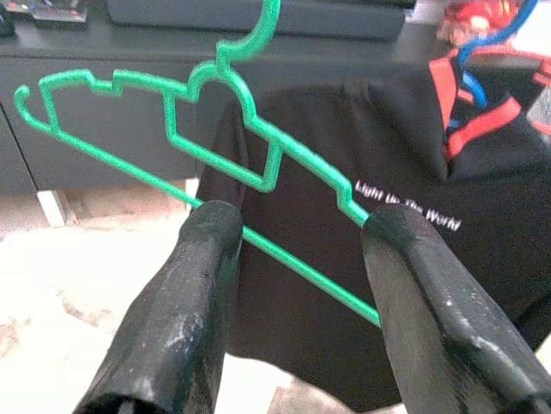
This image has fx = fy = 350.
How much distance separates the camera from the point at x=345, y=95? 29.8 cm.
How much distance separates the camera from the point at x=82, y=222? 106.8 cm.
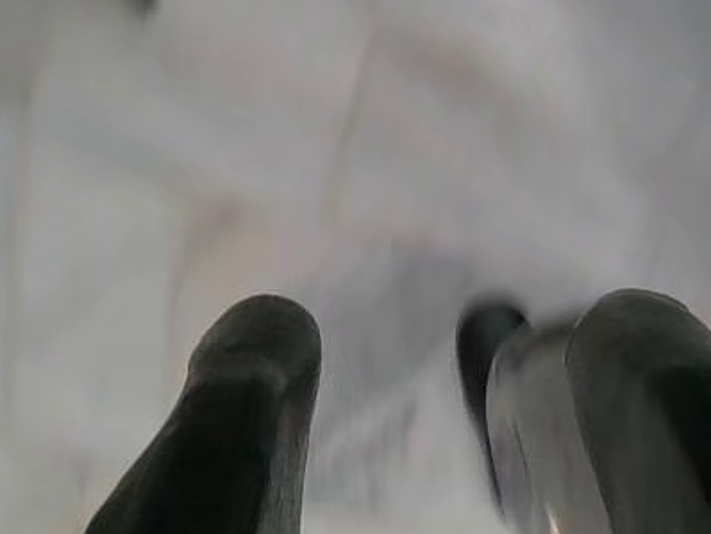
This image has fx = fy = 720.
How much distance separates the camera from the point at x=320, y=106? 60.4 cm.
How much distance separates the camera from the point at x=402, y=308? 60.0 cm.
